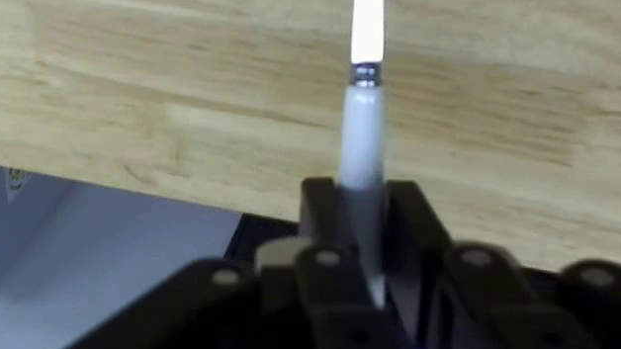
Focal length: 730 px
**Which is nearer to the camera, would you say: the spot at pixel x=591, y=278 or the spot at pixel x=521, y=239? Tell me briefly.**
the spot at pixel x=591, y=278

**Estimate depth: the spot at pixel x=31, y=346. Tell me briefly.**
96.7 cm or so.

**I need to know: is the spot at pixel x=1, y=252 over 50 cm from the camera? (yes/no)**
Yes

